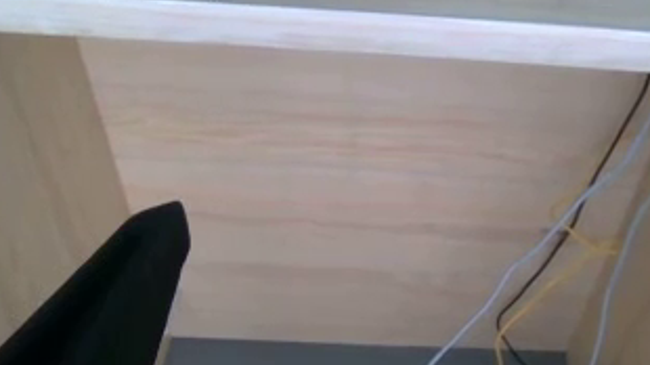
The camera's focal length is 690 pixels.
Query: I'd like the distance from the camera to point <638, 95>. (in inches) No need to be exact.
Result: 33 inches
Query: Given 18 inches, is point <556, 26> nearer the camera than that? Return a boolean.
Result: true
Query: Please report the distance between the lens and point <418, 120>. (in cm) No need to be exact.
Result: 91 centimeters
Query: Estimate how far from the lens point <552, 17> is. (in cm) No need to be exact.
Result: 26 centimeters
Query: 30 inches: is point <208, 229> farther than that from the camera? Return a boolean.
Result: true
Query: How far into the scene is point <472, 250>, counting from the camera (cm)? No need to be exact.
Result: 106 centimeters
